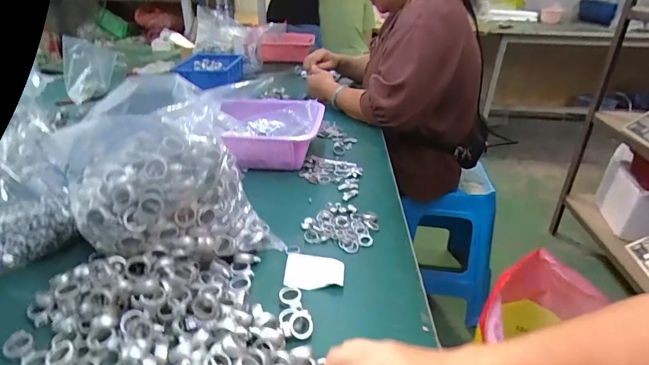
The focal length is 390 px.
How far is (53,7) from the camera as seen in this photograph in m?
1.71

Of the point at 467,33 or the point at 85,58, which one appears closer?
the point at 467,33

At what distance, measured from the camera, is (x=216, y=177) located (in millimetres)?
479

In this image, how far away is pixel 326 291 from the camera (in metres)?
0.47

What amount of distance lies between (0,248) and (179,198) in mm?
266

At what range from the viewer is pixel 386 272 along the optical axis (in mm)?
501

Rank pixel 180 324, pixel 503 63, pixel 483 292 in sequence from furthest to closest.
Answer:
pixel 503 63 → pixel 483 292 → pixel 180 324

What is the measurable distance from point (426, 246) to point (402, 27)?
3.290ft

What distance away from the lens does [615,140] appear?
2.21m

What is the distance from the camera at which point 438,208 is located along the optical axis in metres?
1.15

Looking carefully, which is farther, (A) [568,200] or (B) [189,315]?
(A) [568,200]

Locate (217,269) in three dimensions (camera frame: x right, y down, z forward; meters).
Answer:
(-0.131, 0.107, 0.475)

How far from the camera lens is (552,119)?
8.247 ft

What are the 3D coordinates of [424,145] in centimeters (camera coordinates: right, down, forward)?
(26.1, -9.8, 101.1)

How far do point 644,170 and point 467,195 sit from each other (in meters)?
0.65

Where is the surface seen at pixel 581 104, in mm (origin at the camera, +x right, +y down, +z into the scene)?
(1512, -458, 2280)

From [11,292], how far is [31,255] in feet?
0.16

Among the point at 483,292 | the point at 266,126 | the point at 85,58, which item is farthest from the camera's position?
the point at 483,292

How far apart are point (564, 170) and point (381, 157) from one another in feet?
5.28

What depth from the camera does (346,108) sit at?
1.03 meters

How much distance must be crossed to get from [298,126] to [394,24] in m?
0.30

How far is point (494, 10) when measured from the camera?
1.81 m

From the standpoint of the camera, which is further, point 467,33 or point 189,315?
point 467,33
